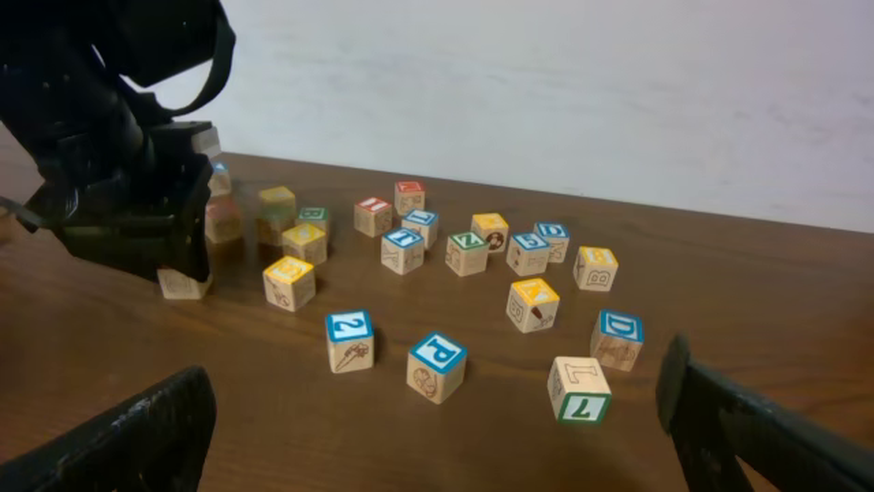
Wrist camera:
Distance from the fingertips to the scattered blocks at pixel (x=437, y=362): 7.8 inches.
